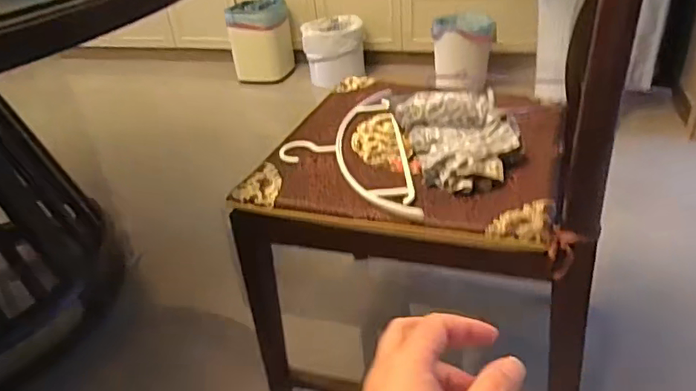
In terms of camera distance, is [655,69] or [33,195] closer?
[33,195]

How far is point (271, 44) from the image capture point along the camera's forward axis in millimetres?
2368

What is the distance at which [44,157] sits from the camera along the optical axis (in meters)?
1.165

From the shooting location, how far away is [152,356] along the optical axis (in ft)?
4.323

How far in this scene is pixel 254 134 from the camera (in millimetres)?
2278

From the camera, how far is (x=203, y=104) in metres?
2.287

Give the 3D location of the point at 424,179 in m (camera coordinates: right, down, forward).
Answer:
(0.106, -0.022, 0.752)

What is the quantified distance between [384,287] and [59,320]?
746mm

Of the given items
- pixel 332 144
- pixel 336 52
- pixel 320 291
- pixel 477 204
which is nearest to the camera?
pixel 477 204

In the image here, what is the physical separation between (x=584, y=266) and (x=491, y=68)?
1501 millimetres

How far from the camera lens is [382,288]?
1321mm

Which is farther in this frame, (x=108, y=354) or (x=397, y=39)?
(x=397, y=39)

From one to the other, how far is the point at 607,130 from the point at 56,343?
118.7cm

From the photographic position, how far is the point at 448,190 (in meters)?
0.725

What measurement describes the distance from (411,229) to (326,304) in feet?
2.641

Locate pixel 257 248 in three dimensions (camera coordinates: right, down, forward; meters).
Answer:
(-0.140, 0.083, 0.838)

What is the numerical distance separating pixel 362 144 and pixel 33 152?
72.5 cm

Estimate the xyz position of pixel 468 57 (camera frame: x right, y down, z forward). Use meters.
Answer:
(0.456, -0.521, 2.037)

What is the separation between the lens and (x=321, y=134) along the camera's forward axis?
0.903m

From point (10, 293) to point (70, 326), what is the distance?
15.1 centimetres

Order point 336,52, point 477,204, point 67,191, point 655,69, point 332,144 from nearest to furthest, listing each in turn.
point 477,204
point 332,144
point 67,191
point 655,69
point 336,52

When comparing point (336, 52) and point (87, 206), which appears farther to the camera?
point (336, 52)

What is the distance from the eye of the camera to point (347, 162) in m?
0.812
